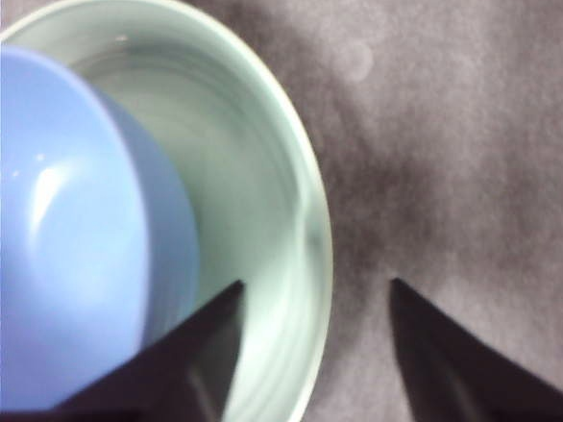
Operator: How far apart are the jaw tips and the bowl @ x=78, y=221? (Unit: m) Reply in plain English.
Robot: Around 0.119 m, I'd say.
